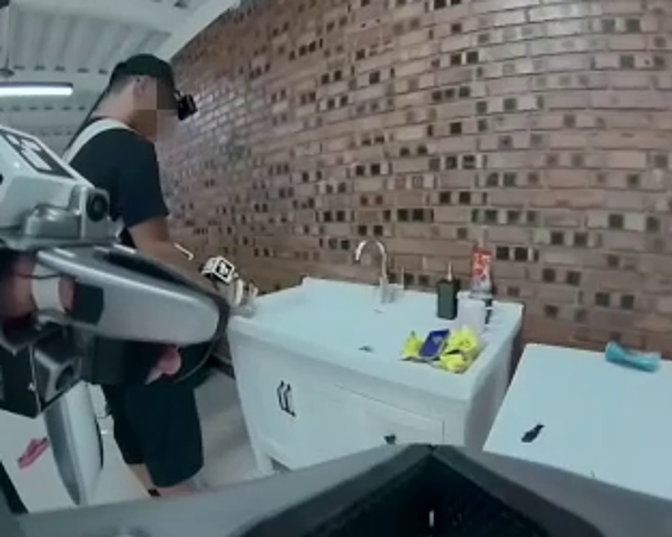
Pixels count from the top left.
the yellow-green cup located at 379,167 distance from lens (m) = No yellow-green cup in this image
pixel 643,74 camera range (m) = 0.568
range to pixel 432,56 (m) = 1.026
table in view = Yes
